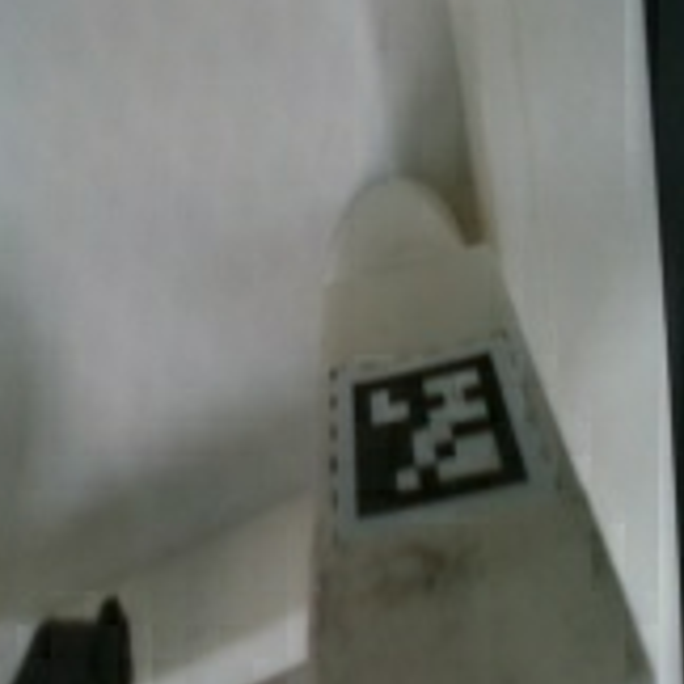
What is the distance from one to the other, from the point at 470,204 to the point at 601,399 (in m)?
0.04

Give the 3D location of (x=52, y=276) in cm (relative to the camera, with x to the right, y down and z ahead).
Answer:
(-6.0, -0.8, 14.1)

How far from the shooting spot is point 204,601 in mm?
145

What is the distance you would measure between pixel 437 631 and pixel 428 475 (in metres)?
0.02

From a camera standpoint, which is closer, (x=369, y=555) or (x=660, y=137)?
(x=369, y=555)

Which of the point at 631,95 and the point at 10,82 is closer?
the point at 631,95

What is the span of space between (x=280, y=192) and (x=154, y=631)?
6.0 centimetres

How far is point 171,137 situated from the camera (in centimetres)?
13.4

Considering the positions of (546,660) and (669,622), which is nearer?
(546,660)

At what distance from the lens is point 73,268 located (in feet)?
0.46

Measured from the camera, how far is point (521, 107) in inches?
4.32

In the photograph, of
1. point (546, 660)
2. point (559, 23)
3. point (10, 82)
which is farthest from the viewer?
point (10, 82)

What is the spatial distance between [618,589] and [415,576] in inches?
0.83

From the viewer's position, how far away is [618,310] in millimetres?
118

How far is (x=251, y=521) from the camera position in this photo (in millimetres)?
154

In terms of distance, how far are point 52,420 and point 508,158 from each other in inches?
4.02

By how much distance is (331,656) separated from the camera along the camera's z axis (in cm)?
7.1

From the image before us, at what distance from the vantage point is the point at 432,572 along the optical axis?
2.91 inches

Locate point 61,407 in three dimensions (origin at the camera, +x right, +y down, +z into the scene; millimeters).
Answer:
(-61, 8, 148)

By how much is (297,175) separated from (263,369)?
0.03 metres

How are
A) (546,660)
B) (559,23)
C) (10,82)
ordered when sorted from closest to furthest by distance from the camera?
(546,660), (559,23), (10,82)

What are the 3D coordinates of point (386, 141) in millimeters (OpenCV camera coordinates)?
(9, -23, 135)

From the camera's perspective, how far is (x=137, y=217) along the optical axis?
0.14 m
